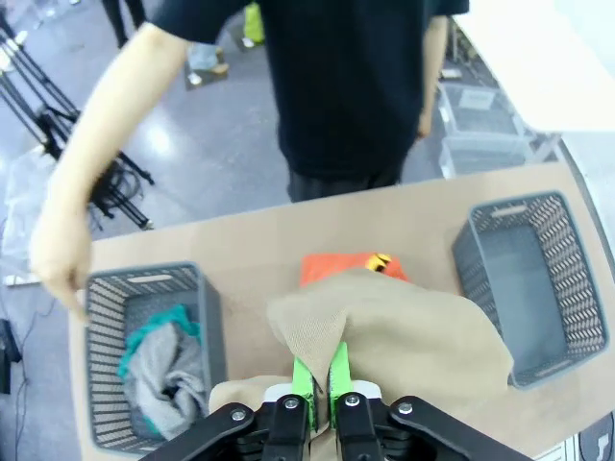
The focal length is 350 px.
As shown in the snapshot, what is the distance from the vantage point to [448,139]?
1554 millimetres

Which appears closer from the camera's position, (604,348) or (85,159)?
(85,159)

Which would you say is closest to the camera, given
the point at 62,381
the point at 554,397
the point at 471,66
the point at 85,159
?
the point at 85,159

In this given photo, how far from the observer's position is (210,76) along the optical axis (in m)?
1.971

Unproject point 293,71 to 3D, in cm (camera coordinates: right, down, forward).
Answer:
(-3.1, -28.6, 52.1)

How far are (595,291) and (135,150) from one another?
83.70 inches

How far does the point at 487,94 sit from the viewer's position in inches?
66.89

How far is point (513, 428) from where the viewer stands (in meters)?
0.502

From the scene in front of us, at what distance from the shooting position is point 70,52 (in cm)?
221.5

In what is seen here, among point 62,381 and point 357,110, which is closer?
point 357,110

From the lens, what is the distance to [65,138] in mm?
1019

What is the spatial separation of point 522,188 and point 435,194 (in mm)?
213

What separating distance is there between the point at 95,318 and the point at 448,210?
0.685m

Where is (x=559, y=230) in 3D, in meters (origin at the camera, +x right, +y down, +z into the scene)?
(0.464, -0.028, 0.536)

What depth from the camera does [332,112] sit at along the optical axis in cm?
59.6

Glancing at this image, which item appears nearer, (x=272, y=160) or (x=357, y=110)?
(x=357, y=110)

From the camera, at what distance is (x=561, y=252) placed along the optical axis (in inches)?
21.33

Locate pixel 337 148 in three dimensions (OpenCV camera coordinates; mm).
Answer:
(52, -198, 683)

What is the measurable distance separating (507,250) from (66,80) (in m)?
3.090

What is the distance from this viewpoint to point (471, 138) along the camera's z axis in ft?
5.050

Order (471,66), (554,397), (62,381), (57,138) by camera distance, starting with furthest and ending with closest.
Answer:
(471,66) > (62,381) > (57,138) > (554,397)

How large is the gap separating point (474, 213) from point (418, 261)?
0.142m

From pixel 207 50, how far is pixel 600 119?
6.449ft
